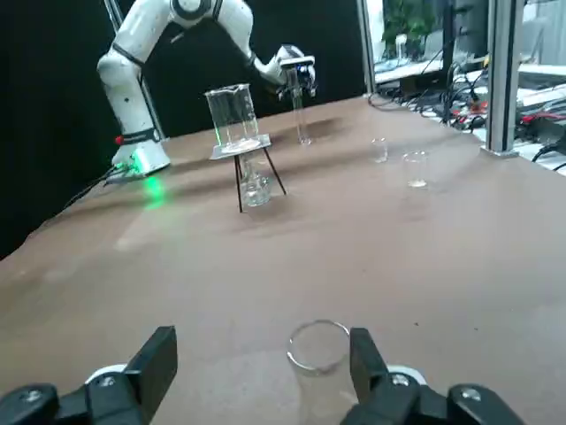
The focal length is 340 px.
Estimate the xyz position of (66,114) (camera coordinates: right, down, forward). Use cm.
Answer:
(-73.6, -33.6, 114.9)

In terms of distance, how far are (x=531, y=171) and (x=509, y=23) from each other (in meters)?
0.27

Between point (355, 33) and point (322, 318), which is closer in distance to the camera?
point (322, 318)

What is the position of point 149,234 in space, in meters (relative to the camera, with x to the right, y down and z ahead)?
(-0.289, 0.044, 0.735)

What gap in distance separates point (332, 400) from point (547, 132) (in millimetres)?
735

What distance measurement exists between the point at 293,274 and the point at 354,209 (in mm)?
210

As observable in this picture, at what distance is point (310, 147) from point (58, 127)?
821 mm

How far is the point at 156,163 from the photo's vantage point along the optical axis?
1.22 m

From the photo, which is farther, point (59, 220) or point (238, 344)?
point (59, 220)

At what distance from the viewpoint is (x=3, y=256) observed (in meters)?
0.81

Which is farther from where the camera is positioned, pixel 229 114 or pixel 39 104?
pixel 39 104

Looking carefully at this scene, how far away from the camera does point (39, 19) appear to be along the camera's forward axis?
1.10 m

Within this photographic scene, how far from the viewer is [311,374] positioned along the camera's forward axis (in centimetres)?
33.4

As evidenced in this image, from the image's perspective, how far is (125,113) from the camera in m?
1.14

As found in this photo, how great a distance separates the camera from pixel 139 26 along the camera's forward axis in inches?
42.20

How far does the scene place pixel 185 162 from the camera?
128.3 cm

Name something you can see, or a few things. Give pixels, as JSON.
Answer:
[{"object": "small glass vessel", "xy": [256, 189]}]

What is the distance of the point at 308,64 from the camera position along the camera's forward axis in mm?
1164
